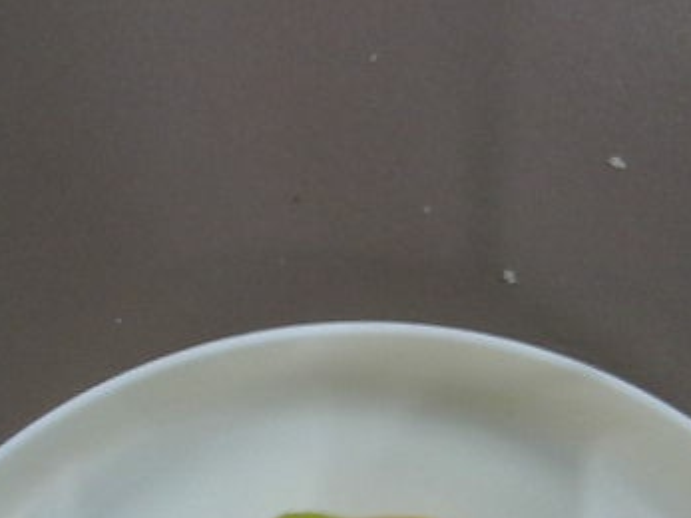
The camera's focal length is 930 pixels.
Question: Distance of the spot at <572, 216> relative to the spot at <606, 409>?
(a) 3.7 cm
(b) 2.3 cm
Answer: a

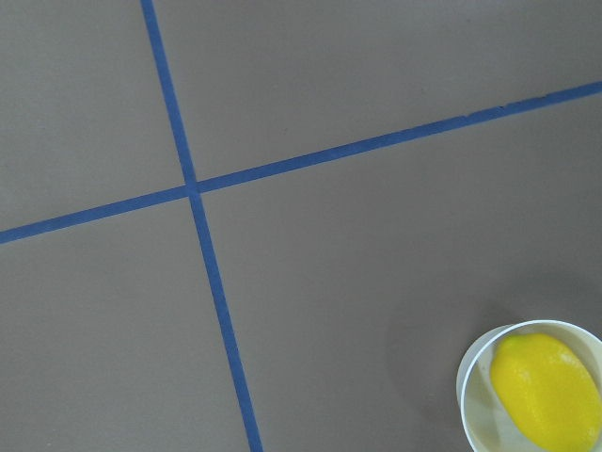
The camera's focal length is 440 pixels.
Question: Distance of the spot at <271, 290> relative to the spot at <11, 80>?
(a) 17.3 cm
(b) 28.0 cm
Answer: b

